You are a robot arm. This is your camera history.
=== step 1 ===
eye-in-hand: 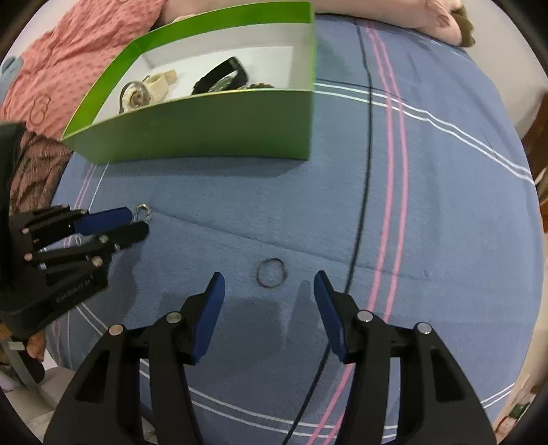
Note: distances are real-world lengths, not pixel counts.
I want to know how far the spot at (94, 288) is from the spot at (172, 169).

About 13.2 centimeters.

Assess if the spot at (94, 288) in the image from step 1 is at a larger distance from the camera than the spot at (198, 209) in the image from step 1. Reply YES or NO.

NO.

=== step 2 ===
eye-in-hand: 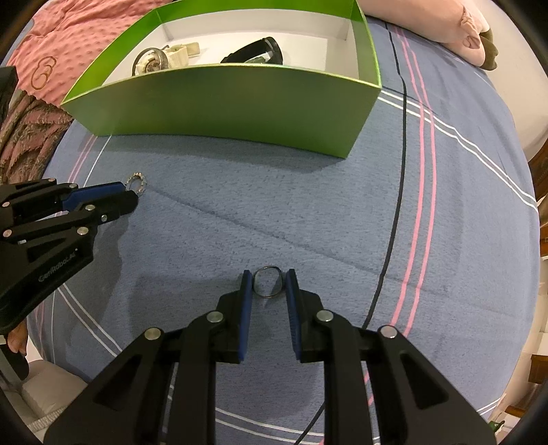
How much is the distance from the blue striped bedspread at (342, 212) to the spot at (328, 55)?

About 18.8 centimeters.

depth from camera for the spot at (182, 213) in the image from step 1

About 16.8 centimeters.

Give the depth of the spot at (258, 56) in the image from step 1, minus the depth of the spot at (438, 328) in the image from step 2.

9.8 centimeters.

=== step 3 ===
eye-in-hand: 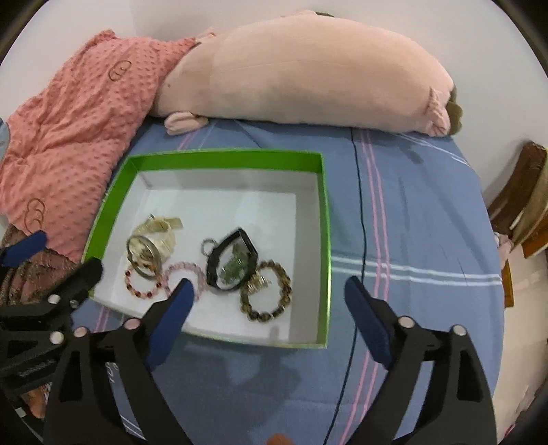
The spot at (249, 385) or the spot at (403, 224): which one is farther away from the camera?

The spot at (403, 224).

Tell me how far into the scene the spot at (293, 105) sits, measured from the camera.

About 31.4 centimeters.

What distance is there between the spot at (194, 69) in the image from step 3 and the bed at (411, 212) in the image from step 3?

About 46.8 centimeters.

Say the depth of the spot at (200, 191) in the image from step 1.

About 17.0 centimeters.

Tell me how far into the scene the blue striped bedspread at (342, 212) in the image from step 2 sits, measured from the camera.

About 13.8 centimeters.

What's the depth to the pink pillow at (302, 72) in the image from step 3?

About 27.3 centimeters.

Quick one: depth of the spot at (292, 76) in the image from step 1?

About 19.0 centimeters.

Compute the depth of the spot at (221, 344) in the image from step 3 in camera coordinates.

About 20.4 centimeters.

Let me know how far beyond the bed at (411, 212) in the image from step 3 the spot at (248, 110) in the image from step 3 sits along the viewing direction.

About 6.6 centimeters.

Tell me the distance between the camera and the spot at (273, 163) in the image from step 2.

About 14.9 centimeters.

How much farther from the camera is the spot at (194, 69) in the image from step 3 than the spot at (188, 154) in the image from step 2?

15.8 centimeters.

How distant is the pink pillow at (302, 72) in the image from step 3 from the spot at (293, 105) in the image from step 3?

About 6.1 centimeters.

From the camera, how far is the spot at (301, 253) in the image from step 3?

About 25.0 centimeters.

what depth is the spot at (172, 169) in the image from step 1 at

About 18.1 centimeters.

